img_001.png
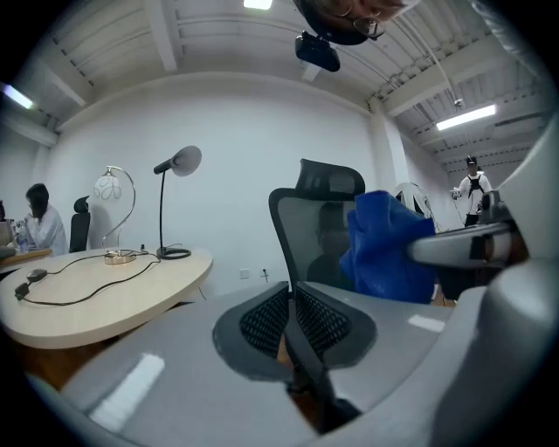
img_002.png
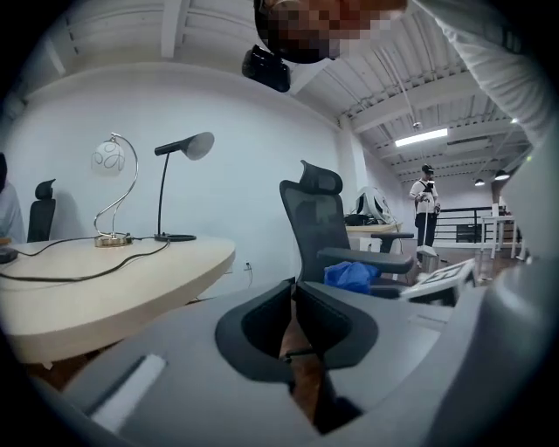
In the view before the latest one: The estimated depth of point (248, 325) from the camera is 6.2 centimetres.
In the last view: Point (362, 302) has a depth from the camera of 6.4 centimetres.
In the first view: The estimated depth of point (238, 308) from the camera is 6.6 centimetres.
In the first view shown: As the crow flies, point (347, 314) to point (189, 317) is 8.6 centimetres.
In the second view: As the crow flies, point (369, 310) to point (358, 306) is 0.7 centimetres.
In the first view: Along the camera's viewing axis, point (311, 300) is 8.7 centimetres out.
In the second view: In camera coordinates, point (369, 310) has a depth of 5.7 centimetres.
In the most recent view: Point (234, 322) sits 5.6 centimetres from the camera.
